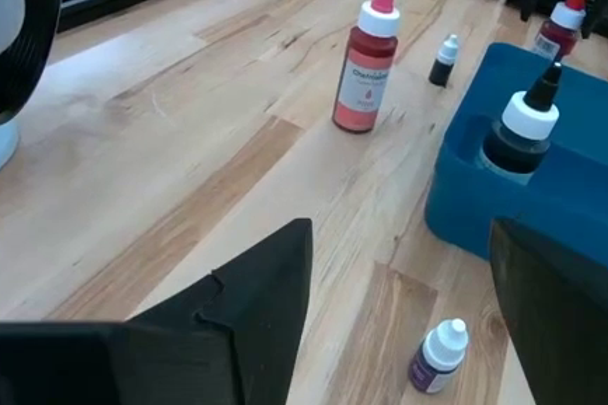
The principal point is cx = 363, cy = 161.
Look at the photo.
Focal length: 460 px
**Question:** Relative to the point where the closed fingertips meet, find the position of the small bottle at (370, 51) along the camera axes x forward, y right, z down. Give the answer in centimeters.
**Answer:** (20.1, -0.5, -9.4)

